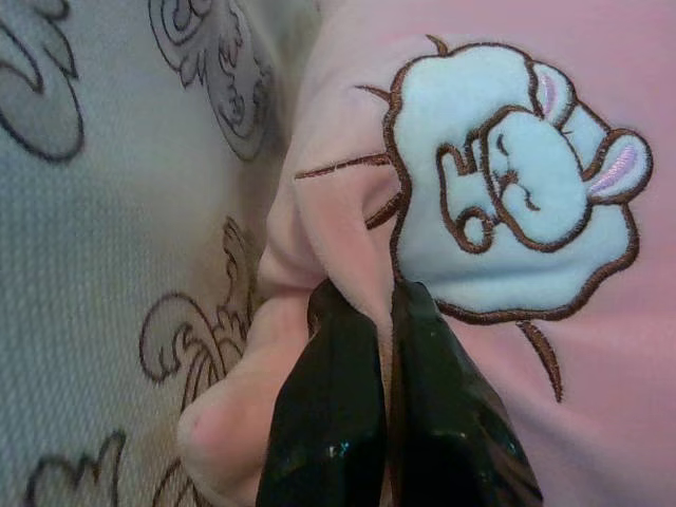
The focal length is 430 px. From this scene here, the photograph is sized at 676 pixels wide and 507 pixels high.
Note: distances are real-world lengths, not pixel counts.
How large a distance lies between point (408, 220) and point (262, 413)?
52mm

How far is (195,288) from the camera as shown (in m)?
0.121

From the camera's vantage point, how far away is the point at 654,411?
0.290ft

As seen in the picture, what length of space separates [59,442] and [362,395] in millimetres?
67

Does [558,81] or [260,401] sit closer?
[260,401]

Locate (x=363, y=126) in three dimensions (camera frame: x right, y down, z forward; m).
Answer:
(0.005, -0.030, 0.100)

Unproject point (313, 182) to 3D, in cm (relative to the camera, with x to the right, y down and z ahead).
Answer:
(-0.6, -1.6, 9.6)

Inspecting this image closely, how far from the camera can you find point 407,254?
0.325ft

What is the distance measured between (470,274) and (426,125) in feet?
0.119

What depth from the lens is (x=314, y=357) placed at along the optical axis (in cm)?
7.1

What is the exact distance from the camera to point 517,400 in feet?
0.291

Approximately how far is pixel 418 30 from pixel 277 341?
0.093 m

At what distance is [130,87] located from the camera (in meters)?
0.118

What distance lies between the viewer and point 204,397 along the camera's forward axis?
96 millimetres

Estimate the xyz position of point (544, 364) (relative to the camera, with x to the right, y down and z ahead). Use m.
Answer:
(0.044, 0.024, 0.093)

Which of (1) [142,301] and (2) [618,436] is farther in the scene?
(1) [142,301]

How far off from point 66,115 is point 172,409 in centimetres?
7.2

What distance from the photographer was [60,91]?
0.095 m

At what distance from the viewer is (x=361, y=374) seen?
67 millimetres

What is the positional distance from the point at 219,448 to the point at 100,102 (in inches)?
3.39
